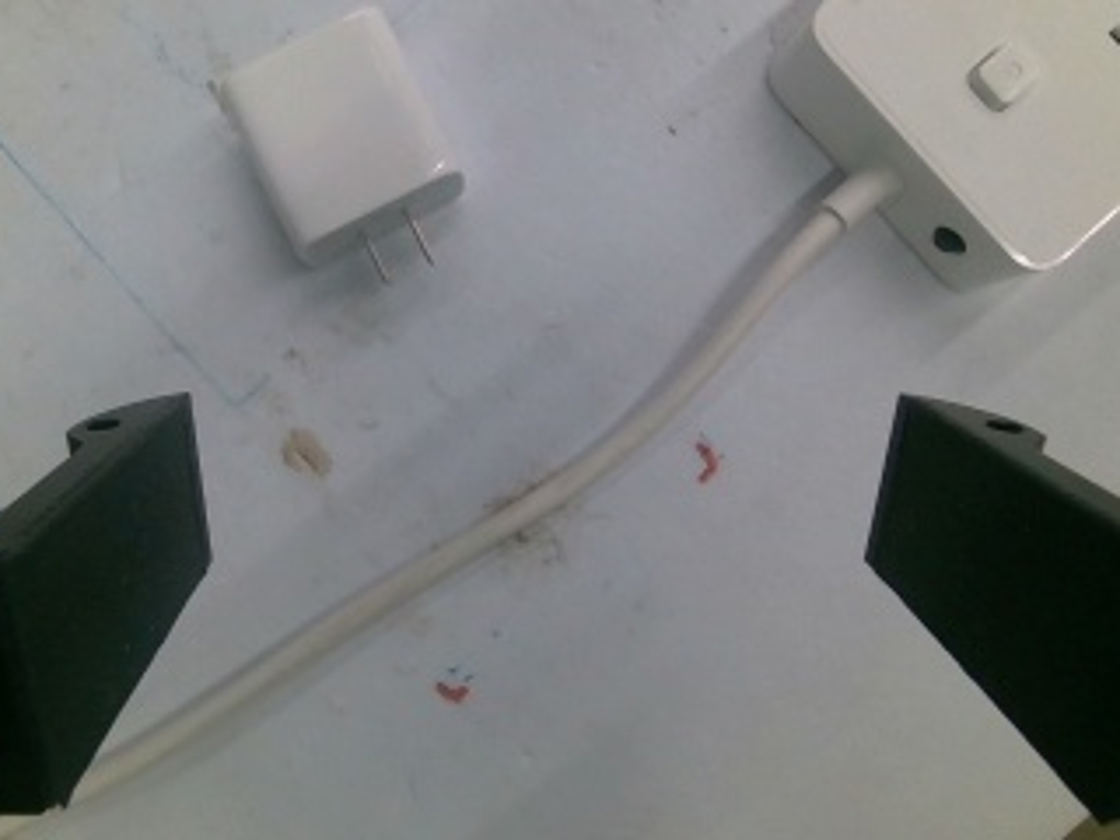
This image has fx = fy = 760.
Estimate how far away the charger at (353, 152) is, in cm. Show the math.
True size ~ 4.6 cm
Edges: (266, 194), (431, 116)
Apparent size = sqrt((431 - 266)**2 + (194 - 116)**2) = 183 px
Distance from the camera = focal length * true size / apparent size = 760 * 4.6 / 183 = 19.1 cm
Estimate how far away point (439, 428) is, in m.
0.22
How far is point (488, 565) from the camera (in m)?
0.22
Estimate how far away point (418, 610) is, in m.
0.22
